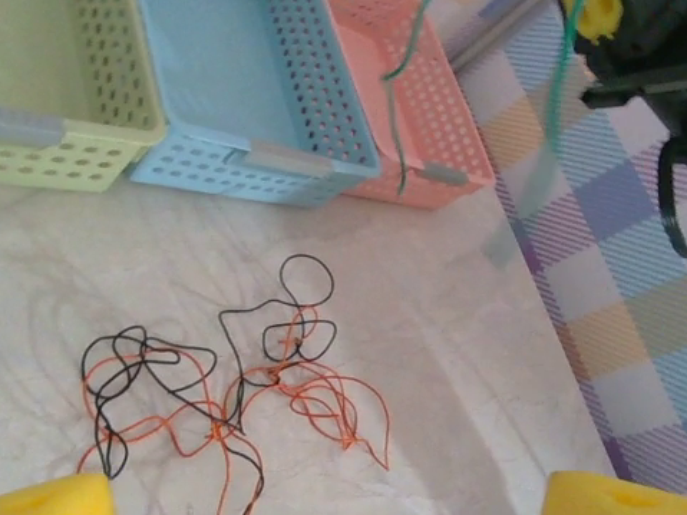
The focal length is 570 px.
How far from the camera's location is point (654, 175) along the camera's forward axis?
0.77 meters

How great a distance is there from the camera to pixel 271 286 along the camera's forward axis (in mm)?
465

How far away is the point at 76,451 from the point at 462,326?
429mm

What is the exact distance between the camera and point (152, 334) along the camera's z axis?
1.223ft

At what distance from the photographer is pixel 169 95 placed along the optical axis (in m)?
0.48

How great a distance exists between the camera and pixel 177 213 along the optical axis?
43.4 cm

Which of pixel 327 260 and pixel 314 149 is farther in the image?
pixel 314 149

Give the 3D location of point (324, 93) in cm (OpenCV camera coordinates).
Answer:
(-1.9, -15.7, 55.2)

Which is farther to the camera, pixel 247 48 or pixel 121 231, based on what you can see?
pixel 247 48

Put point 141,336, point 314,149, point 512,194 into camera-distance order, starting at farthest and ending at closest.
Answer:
point 512,194 → point 314,149 → point 141,336

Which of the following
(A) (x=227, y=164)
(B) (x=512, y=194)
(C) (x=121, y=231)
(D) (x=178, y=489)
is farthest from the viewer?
(B) (x=512, y=194)

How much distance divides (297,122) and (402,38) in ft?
0.88

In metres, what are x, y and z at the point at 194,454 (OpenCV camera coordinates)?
(-0.097, 0.127, 0.354)

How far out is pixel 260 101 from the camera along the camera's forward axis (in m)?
0.56

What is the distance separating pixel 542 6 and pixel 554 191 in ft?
0.92

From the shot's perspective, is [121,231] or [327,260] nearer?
[121,231]

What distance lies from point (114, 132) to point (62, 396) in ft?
0.51

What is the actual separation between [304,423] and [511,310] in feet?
1.27

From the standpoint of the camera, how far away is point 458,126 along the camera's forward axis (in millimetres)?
693

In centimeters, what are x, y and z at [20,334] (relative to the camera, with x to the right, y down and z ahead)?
(-18.8, 4.5, 31.7)

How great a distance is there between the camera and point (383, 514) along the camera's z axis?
435 mm

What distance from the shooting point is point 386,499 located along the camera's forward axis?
443 millimetres

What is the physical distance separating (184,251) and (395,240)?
0.857 ft
